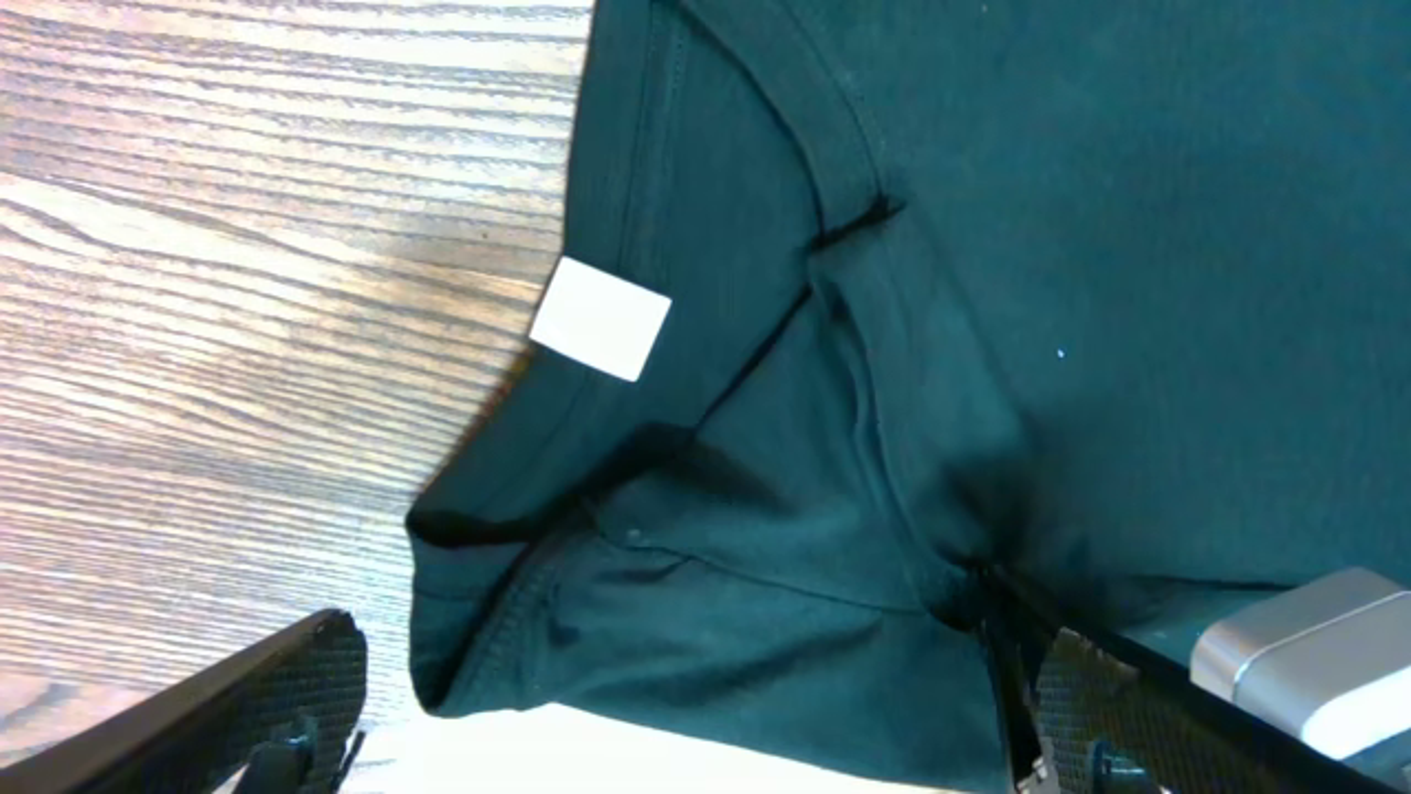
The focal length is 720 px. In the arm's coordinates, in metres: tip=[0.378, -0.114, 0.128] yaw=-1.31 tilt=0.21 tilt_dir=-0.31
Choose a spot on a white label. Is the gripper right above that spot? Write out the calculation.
White label: at (600, 320)
Where the gripper would land: (657, 386)
Gap right in the picture: about -0.017 m
Gap up in the picture: about 0.021 m
Picture right, in the arm's axes = (cos(yaw), sin(yaw)) = (cos(-1.31), sin(-1.31)) = (0.258, -0.966)
Picture up, in the arm's axes = (-sin(yaw), cos(yaw)) = (0.966, 0.258)
Move = gap right * picture right + gap up * picture up = -0.017 * (0.258, -0.966) + 0.021 * (0.966, 0.258) = (0.016, 0.022) m
New position = tip + move = (0.378, -0.114) + (0.016, 0.022) = (0.394, -0.092) m
Length of the move = sqrt(0.016^2 + 0.022^2) = 0.027 m
Lined up (within 0.02 m)? 0.027 >= 0.02, so no
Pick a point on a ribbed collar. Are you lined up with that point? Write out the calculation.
Ribbed collar: at (849, 166)
Where the gripper would land: (657, 386)
Gap right in the picture: about 0.057 m
Gap up in the picture: about 0.067 m
Picture right, in the arm's axes = (cos(yaw), sin(yaw)) = (cos(-1.31), sin(-1.31)) = (0.258, -0.966)
Picture up, in the arm's axes = (-sin(yaw), cos(yaw)) = (0.966, 0.258)
Move = gap right * picture right + gap up * picture up = 0.057 * (0.258, -0.966) + 0.067 * (0.966, 0.258) = (0.079, -0.038) m
New position = tip + move = (0.378, -0.114) + (0.079, -0.038) = (0.457, -0.152) m
Length of the move = sqrt(0.079^2 + (-0.038)^2) = 0.088 m
Lined up (within 0.02 m)? 0.088 >= 0.02, so no
